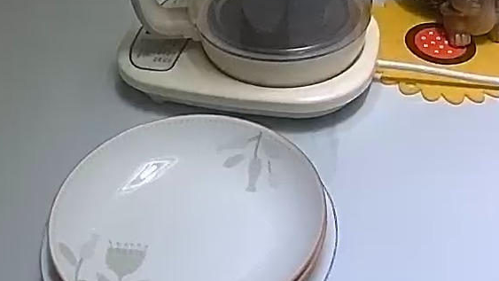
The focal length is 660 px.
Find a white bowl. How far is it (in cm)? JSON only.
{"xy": [188, 221], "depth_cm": 46.7}
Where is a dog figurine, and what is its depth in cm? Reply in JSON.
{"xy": [473, 9], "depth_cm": 56.3}
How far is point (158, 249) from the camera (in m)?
0.454
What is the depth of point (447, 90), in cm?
55.5
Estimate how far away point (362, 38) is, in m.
0.537
